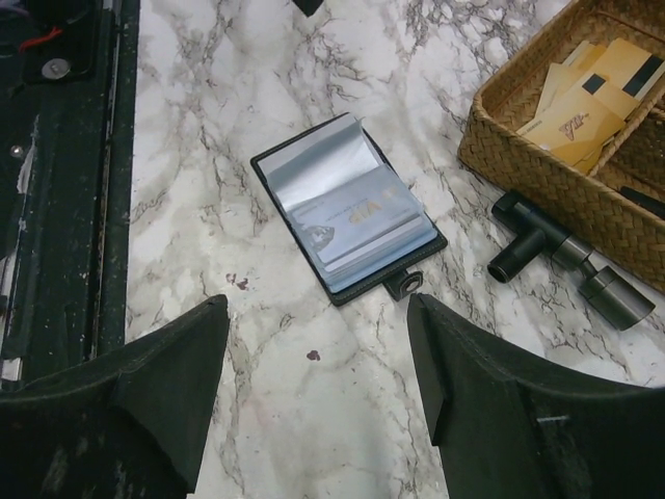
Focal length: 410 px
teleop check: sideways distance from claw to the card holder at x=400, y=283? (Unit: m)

Right: 0.055 metres.

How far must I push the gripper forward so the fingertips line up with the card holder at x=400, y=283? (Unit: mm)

101 millimetres.

